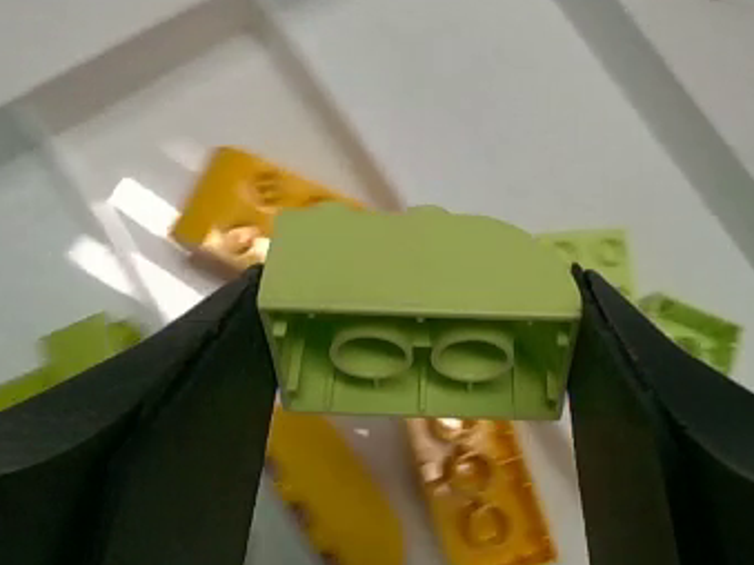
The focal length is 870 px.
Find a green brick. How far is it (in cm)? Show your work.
Pixel: (423, 312)
Edges: (258, 306), (576, 316)
Span in pixels = sqrt((576 - 258)^2 + (316 - 306)^2) = 318 px
Physical span ≈ 4.5 cm
Depth = focal length * physical span / span in pixels = 870 * 4.5 / 318 = 12.3 cm
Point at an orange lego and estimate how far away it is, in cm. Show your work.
Pixel: (492, 530)
Edges: (431, 510), (530, 476)
Span in pixels = sqrt((530 - 431)^2 + (510 - 476)^2) = 105 px
Physical span ≈ 3.1 cm
Depth = focal length * physical span / span in pixels = 870 * 3.1 / 105 = 25.7 cm
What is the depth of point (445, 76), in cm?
31.5
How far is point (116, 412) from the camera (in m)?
0.085
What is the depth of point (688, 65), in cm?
33.6
